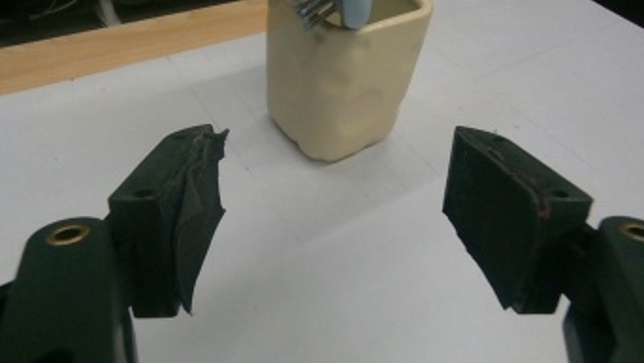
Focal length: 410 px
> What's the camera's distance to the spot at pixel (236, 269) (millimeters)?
238 mm.
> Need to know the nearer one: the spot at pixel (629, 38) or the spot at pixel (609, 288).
The spot at pixel (609, 288).
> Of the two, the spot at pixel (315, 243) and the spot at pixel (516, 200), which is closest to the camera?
The spot at pixel (516, 200).
